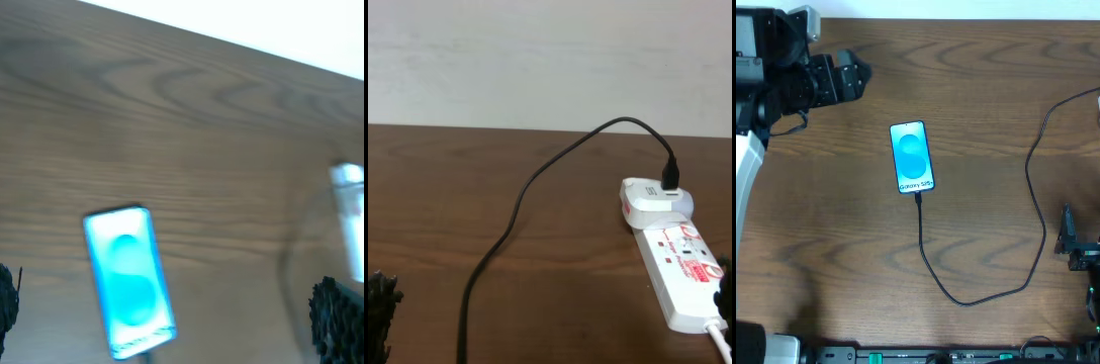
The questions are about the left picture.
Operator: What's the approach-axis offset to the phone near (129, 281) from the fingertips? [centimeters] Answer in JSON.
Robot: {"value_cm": 20.9}
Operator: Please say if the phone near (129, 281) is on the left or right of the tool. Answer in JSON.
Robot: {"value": "left"}
